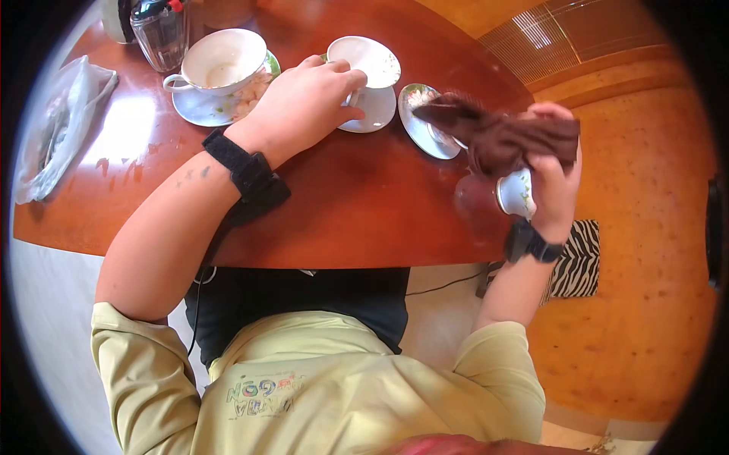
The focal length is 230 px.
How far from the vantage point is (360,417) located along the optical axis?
0.546ft

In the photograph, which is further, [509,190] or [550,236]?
[509,190]

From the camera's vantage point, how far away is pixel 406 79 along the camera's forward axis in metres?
0.388

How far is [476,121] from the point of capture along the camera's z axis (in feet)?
0.675

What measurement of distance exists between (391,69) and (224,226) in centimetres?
30.7

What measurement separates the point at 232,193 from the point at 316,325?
26.0 centimetres

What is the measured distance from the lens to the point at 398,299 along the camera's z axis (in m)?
0.576

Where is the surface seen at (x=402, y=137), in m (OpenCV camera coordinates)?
(0.060, -0.160, 0.362)

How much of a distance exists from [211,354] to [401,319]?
447mm

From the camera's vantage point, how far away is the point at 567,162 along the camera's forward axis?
162 mm

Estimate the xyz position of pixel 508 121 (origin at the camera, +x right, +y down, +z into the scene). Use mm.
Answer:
(140, -111, 179)

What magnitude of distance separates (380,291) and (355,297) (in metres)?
0.074

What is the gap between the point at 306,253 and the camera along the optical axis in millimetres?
271

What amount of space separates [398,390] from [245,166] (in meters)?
0.271

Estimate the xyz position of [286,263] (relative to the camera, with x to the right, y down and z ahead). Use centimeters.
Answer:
(-9.5, 3.6, 26.3)

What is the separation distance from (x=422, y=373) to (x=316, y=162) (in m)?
0.315

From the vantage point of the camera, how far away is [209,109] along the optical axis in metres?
0.210

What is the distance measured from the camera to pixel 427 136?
0.356 m

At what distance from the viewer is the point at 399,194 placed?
33.5 centimetres
